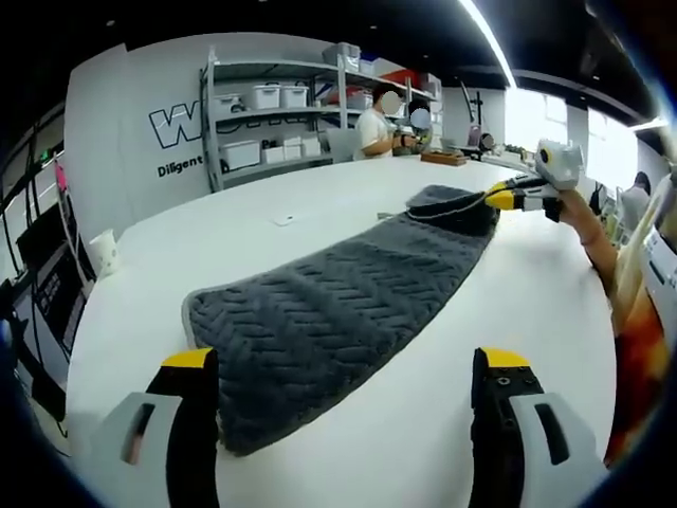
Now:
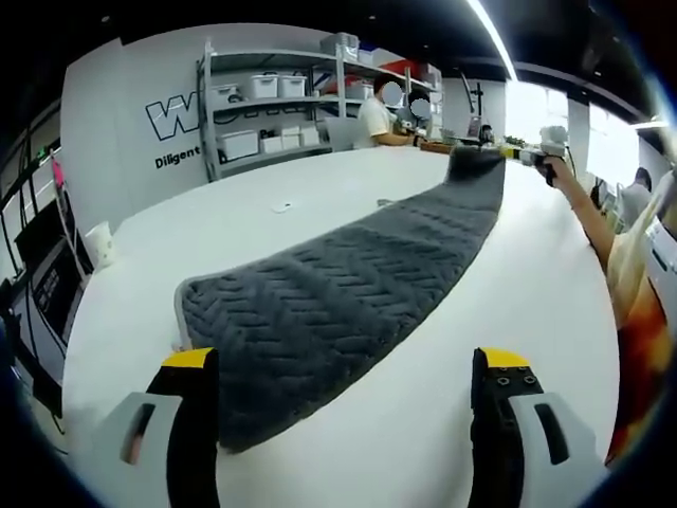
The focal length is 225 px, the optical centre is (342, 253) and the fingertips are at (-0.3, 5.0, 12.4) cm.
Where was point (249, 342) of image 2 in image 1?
[254, 352]
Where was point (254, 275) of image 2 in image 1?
[258, 288]
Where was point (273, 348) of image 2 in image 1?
[277, 358]
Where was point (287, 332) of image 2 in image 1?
[290, 343]
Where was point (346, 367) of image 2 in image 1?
[346, 376]
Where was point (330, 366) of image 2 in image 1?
[332, 375]
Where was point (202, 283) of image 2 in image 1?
[208, 295]
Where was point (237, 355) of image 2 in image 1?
[243, 364]
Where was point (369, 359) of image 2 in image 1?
[369, 368]
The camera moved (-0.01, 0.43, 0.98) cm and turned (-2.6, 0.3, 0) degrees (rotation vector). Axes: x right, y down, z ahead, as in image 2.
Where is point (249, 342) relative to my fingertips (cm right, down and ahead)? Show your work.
Same point in image 1: (254, 352)
Lens distortion: too large to triangulate
Depth: about 15.0 cm
Right of the camera: about -7.1 cm
Down from the camera: about 6.7 cm
Offset = (right, down, depth) - fingertips = (-7.1, 6.7, 15.0) - (-0.3, 5.0, 12.4) = (-6.8, 1.7, 2.6) cm
Is that point where the fingertips would close? no
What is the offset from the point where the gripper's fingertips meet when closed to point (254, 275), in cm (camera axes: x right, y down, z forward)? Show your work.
Same point in image 1: (258, 288)
Lens distortion: small
Corrected for the turn = (258, 288) rotated by (2.6, -0.3, 0) degrees = (257, 278)
Disparity in x = 257 - 254 = 3 px, too small to triangulate
Depth: about 22.6 cm
Right of the camera: about -9.4 cm
Down from the camera: about 2.3 cm
Offset = (right, down, depth) - fingertips = (-9.4, 2.3, 22.6) - (-0.3, 5.0, 12.4) = (-9.1, -2.7, 10.2) cm
Is that point where the fingertips would close? no
